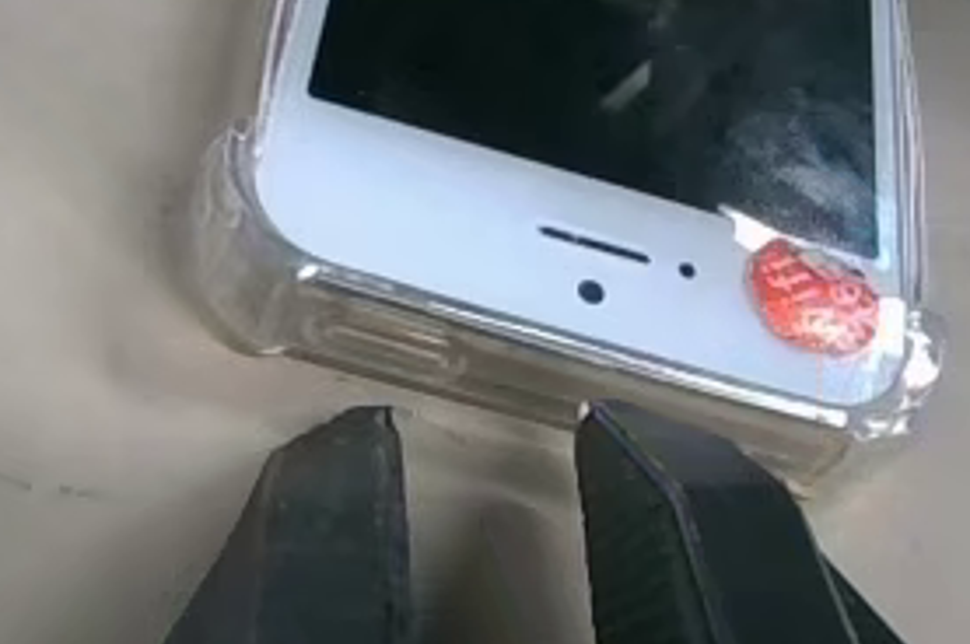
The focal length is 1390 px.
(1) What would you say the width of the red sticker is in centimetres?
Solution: 1.1 cm
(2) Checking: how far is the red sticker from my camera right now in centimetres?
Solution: 10.8 cm
